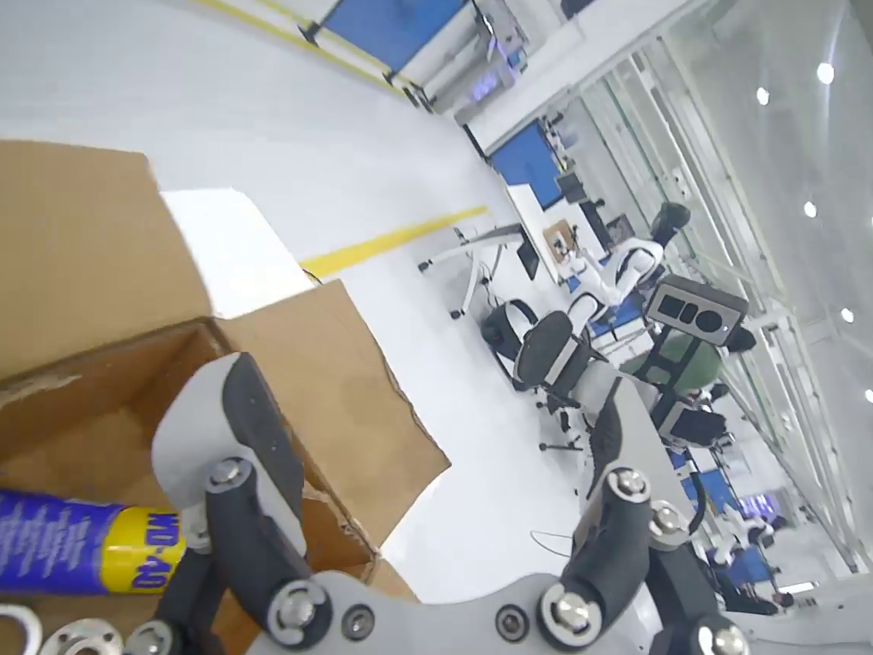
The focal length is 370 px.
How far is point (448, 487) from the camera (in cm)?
175.7
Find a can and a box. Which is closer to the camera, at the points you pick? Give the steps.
Can: at (62, 532), depth ≈ 22.3 cm
Box: at (76, 320), depth ≈ 19.6 cm
Compare the depths: 19.6 < 22.3
Answer: box
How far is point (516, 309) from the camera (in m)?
2.806
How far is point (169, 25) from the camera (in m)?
1.527
